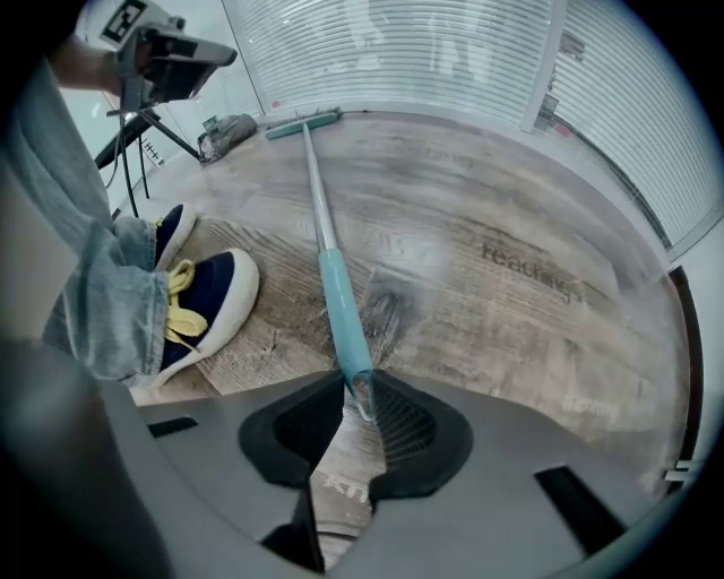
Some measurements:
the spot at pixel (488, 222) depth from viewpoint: 20 cm.
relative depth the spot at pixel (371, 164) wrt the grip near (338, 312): 13 cm.
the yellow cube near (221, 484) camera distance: Can't see any yellow cube.
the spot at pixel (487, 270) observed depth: 17 cm.
